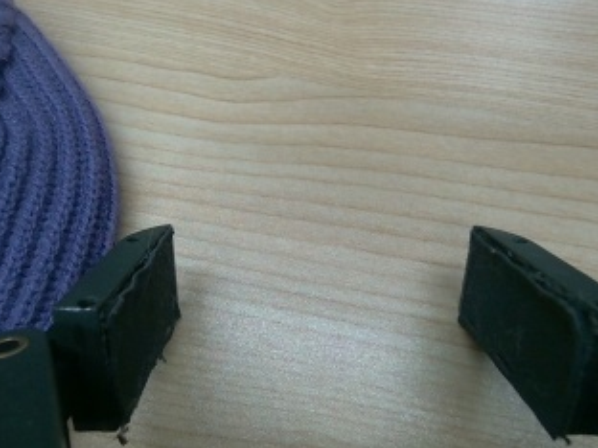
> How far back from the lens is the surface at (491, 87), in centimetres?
13.7 cm
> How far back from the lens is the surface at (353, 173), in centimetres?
11.9 cm
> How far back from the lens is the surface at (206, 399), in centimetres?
9.2 cm
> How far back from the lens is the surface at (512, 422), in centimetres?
9.2 cm
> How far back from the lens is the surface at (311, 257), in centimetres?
10.8 cm
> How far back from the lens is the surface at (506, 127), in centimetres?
12.7 cm
